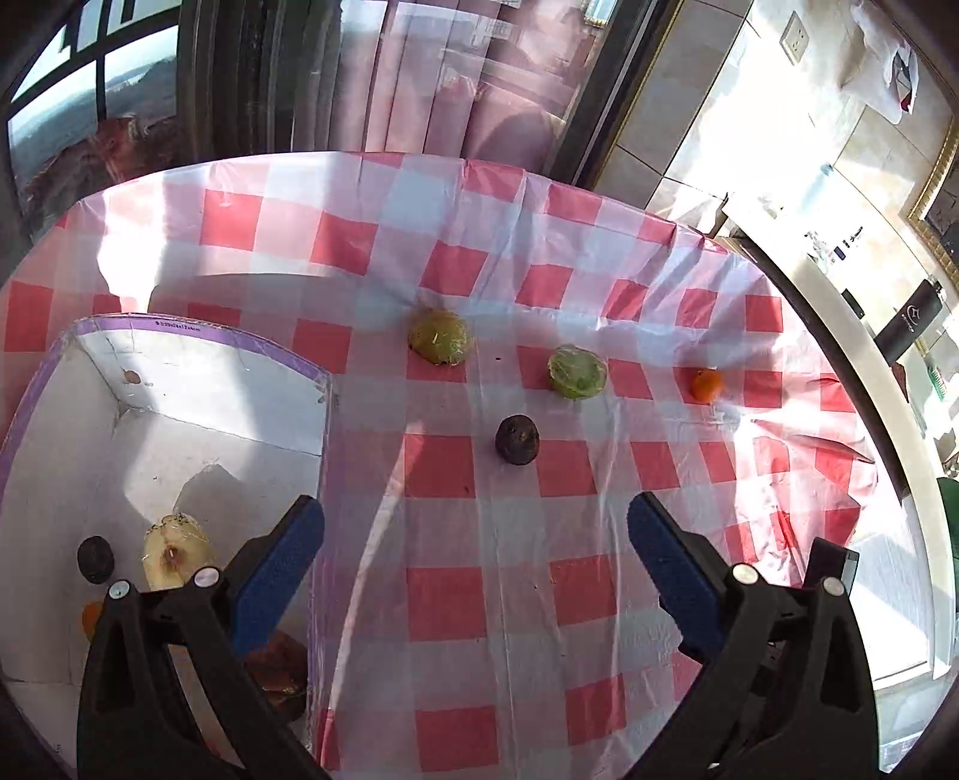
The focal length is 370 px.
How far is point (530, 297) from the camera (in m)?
0.40
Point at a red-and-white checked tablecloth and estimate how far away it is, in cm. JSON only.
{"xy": [444, 600], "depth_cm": 23.6}
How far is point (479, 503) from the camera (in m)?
0.29
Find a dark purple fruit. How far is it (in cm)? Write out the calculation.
Position in the image: (517, 440)
Edges: (517, 414), (517, 465)
Apparent span = 465 - 414 = 51 px
True span ≈ 4.2 cm
Distance = focal length · true span / apparent span = 370 · 4.2 / 51 = 30.5 cm
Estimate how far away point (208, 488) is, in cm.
22.6
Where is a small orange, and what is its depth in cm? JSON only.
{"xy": [706, 384], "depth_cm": 40.9}
